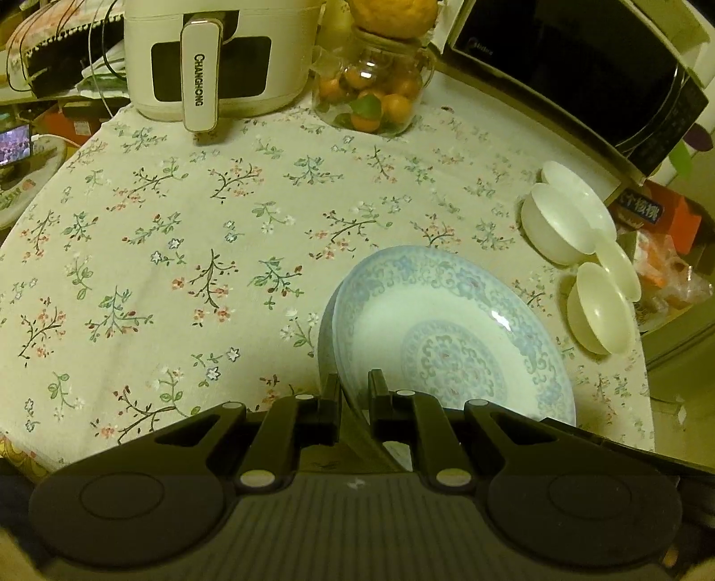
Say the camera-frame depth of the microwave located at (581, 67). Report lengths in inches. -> Around 12.1 inches
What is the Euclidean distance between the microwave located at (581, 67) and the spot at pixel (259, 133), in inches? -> Around 18.5 inches
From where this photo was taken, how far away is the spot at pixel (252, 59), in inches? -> Around 10.4 inches
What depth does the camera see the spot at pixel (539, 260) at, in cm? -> Around 34.2 centimetres
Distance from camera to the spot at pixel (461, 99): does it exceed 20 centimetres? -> Yes
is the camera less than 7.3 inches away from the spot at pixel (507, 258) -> No
